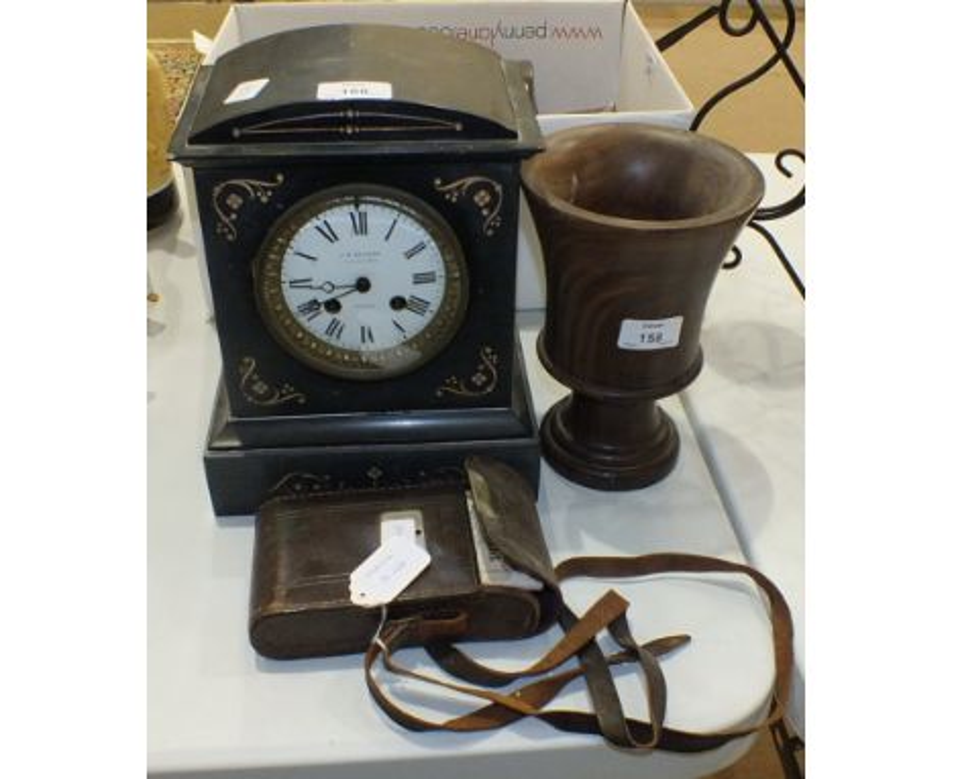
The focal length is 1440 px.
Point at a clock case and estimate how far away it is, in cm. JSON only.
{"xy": [388, 147], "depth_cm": 81.6}
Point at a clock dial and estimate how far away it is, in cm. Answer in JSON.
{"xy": [361, 282], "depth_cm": 86.7}
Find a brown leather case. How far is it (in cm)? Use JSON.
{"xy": [441, 592], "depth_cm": 82.7}
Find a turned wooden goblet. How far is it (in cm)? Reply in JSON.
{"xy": [628, 288], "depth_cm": 85.9}
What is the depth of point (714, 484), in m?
0.98
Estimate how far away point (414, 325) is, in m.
0.89
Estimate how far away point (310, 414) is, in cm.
92.1
